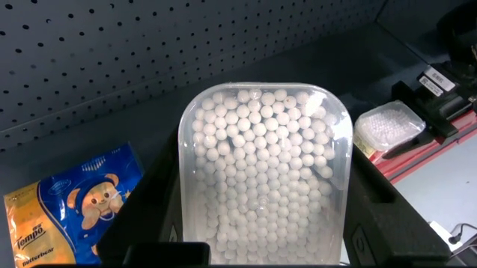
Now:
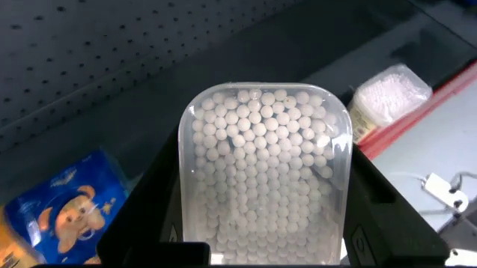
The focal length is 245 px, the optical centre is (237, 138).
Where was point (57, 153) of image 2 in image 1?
[85, 146]
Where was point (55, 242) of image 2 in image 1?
[79, 219]
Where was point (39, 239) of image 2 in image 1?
[66, 214]
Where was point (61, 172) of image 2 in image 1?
[92, 159]
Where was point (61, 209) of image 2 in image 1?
[88, 192]
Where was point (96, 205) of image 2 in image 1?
[119, 192]
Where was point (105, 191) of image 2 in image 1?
[128, 180]
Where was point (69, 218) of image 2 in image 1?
[94, 200]
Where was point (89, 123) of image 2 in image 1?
[117, 123]
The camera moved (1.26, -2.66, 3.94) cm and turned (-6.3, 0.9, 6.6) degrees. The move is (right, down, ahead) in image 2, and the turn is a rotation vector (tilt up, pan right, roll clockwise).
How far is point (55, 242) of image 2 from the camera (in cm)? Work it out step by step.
Same point in image 1: (79, 219)
Lens distortion: small
With the camera's turn undone = (79, 219) rotated by (6.3, -0.9, -6.6) degrees = (88, 208)
Disparity in y = 208 - 242 = -34 px
Pixels from centre = 208 - 138 = 70 px
Depth = (focal length * move down - pixels from centre * move ahead) / disparity = (245 * (-2.66) - 70 * 3.94) / (-34) = (-651.7 - 275.8) / (-34) = -927.5 / (-34) = 27.3 cm
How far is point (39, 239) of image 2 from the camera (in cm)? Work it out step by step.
Same point in image 1: (66, 214)
Lens distortion: small
With the camera's turn undone = (66, 214) rotated by (6.3, -0.9, -6.6) degrees = (74, 205)
Disparity in x = 74 - 39 = 35 px
Pixels from centre = 74 - 237 = -163 px
Depth = (focal length * move right - pixels from centre * move ahead) / disparity = (245 * 1.26 - (-163) * 3.94) / 35 = (308.7 - (-642.22)) / 35 = 950.92 / 35 = 27.2 cm
